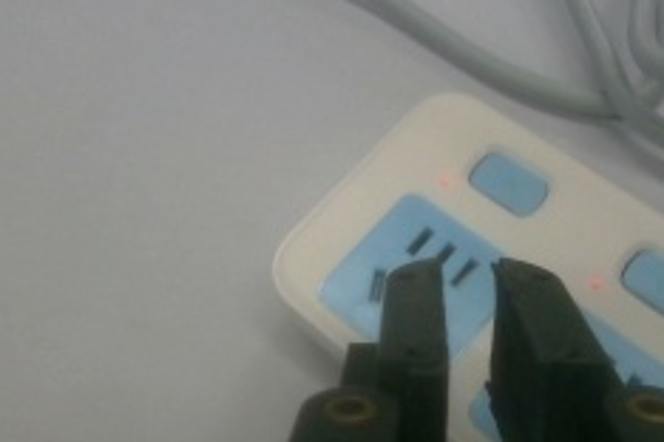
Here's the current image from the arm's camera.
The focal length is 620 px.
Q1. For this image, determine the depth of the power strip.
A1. 0.146 metres

